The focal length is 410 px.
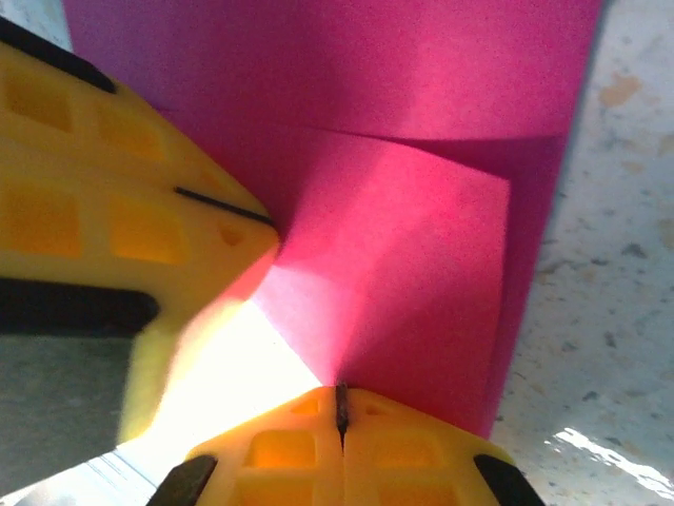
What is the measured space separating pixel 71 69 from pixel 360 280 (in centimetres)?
5.7

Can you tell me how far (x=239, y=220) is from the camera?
70mm

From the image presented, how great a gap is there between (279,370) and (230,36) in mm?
74

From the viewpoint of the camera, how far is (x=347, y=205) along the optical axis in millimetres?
69

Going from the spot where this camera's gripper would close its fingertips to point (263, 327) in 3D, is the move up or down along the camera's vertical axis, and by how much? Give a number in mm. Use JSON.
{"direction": "up", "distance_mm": 18}

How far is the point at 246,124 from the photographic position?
0.07 meters

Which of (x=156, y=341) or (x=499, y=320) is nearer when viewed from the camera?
(x=156, y=341)

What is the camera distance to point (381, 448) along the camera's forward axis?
6.8cm

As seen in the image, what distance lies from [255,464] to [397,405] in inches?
1.12

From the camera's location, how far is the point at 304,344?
9.2cm

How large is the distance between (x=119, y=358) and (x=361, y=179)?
0.04 meters

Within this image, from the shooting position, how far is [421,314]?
0.07 meters

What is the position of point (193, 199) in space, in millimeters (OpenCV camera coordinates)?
(-22, -9, 64)

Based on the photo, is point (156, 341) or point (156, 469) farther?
point (156, 469)

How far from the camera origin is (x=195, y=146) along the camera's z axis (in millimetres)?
75

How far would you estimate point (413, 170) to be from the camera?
0.198ft

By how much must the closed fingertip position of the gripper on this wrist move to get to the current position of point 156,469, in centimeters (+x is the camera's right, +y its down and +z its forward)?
(-8.7, 6.6, 10.0)

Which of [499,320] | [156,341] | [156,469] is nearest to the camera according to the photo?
[156,341]

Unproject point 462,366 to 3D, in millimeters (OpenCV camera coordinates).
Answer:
(22, 19, 71)

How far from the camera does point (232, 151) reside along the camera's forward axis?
7.7 centimetres

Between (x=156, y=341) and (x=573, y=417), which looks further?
(x=573, y=417)

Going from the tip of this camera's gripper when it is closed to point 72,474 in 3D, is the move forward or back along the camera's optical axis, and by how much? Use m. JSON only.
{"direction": "forward", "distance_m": 0.198}

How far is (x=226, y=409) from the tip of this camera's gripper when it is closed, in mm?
52

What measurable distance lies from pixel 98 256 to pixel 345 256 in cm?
4.0

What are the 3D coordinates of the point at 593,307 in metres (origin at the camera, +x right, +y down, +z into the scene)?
(0.036, 0.007, 0.057)

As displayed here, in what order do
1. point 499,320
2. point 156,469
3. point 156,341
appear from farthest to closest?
point 156,469, point 499,320, point 156,341

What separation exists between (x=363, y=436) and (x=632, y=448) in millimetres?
42
